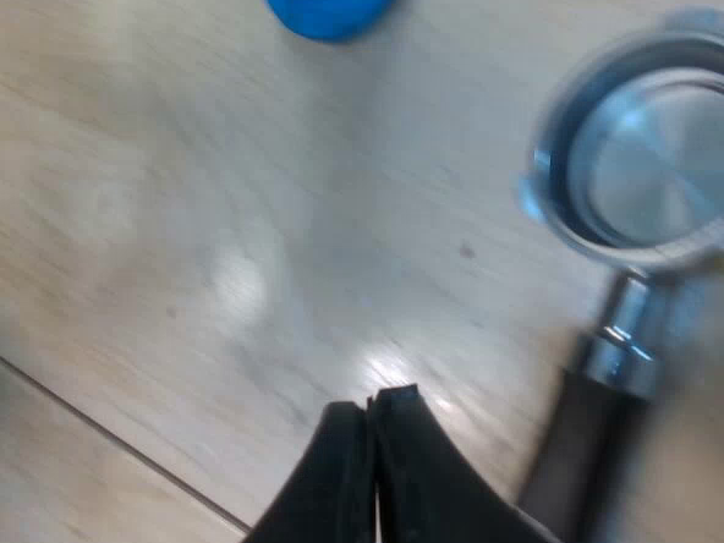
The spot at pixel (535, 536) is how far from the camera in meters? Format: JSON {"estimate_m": 0.074}
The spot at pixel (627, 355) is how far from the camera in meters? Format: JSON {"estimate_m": 0.207}
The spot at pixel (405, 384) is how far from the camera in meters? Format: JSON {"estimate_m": 0.239}
